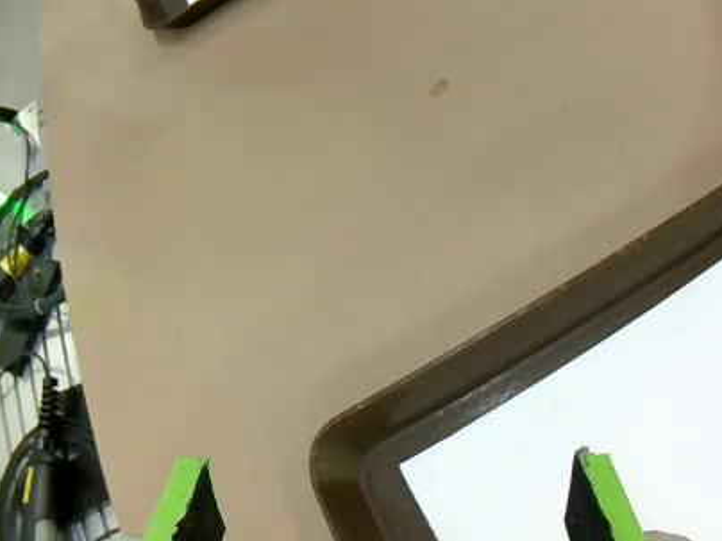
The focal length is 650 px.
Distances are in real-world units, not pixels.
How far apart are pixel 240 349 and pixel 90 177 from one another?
26.4 centimetres

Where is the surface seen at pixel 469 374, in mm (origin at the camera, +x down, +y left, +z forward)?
(59, -61, 358)

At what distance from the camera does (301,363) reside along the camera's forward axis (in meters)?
0.418

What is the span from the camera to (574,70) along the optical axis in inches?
17.06

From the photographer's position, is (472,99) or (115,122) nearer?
(472,99)

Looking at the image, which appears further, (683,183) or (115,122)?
(115,122)

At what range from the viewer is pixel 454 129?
44.8 cm

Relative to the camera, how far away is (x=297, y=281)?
0.444 meters

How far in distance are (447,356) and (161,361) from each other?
224mm

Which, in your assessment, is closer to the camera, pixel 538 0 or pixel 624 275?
pixel 624 275

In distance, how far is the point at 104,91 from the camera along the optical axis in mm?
625

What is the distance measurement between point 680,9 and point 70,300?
0.553 metres

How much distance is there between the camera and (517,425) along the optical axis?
1.140ft

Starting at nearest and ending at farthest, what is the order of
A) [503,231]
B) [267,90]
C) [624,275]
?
[624,275], [503,231], [267,90]

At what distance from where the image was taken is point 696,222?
0.339 m

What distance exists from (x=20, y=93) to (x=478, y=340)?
105.93 inches

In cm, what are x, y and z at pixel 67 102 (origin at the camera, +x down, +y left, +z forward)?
(-18.5, 32.6, 64.7)

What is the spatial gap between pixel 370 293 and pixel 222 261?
125 millimetres

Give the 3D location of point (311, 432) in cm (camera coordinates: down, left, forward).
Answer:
(10.2, 3.1, 39.7)

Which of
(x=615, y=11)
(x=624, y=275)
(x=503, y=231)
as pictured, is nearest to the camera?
(x=624, y=275)

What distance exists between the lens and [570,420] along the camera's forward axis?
0.338 meters

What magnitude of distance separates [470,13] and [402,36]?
59 mm

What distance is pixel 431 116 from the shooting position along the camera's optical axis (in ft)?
1.509
